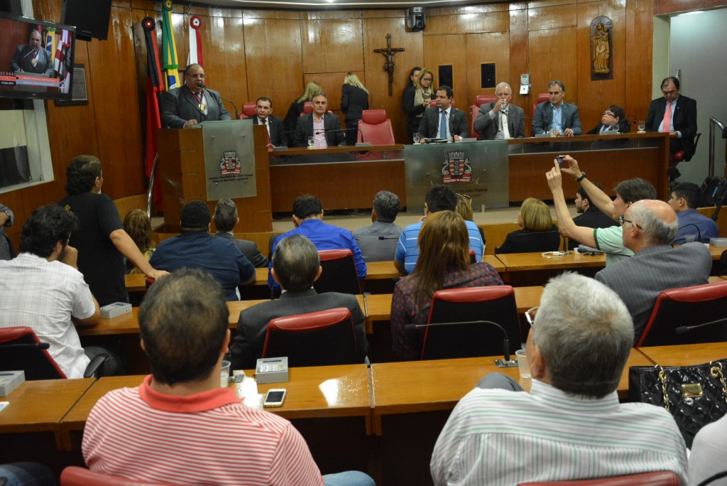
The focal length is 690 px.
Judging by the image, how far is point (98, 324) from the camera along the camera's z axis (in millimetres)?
3105

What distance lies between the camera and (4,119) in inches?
229

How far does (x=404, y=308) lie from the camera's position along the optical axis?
2.81 meters

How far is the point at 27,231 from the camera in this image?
112 inches

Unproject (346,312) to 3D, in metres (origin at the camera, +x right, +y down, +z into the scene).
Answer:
(-0.06, 0.25, 2.51)

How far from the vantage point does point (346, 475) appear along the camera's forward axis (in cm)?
186

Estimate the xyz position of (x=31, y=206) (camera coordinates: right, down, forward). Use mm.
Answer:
(-2842, -313, 5949)

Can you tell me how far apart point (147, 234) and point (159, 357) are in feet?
11.4

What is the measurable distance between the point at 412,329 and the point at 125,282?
7.23 feet

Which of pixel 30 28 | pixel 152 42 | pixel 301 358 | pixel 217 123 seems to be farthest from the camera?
pixel 152 42

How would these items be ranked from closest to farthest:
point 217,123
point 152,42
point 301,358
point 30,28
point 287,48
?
point 301,358, point 30,28, point 217,123, point 152,42, point 287,48

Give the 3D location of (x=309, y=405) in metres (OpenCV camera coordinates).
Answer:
(-0.16, 0.48, 2.05)

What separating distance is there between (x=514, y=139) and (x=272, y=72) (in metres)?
4.13

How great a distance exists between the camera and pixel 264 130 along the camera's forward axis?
23.1ft

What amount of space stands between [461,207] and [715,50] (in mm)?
7591

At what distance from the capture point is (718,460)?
4.76 feet

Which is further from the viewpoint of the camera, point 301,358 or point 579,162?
point 579,162

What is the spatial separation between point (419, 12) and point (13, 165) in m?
6.59

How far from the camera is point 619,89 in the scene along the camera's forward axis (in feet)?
33.9

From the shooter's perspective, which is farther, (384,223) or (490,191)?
(490,191)

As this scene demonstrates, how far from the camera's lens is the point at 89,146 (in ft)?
23.9

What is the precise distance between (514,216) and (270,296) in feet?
13.9

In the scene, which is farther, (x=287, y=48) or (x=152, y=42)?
(x=287, y=48)
